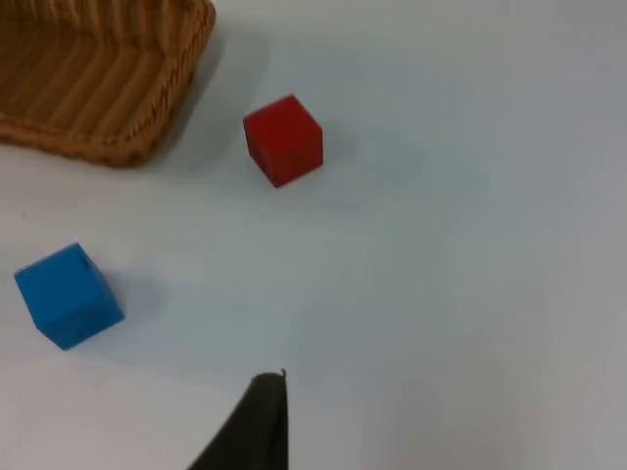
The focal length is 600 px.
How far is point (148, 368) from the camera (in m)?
0.44
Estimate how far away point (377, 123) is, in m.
0.55
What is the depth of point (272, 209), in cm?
50.3
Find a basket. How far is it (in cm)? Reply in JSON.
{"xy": [96, 72], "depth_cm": 57.9}
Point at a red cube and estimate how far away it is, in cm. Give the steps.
Pixel: (284, 136)
Endpoints: (267, 105), (302, 174)
Apparent span = sqrt((302 - 267)**2 + (174 - 105)**2) = 77 px
Physical span ~ 6.4 cm
Distance = focal length * physical span / apparent span = 600 * 6.4 / 77 = 49.9 cm
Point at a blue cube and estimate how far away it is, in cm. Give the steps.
Pixel: (72, 305)
Endpoints: (46, 258), (88, 337)
Apparent span = sqrt((88 - 46)**2 + (337 - 258)**2) = 89 px
Physical span ~ 6.4 cm
Distance = focal length * physical span / apparent span = 600 * 6.4 / 89 = 43.1 cm
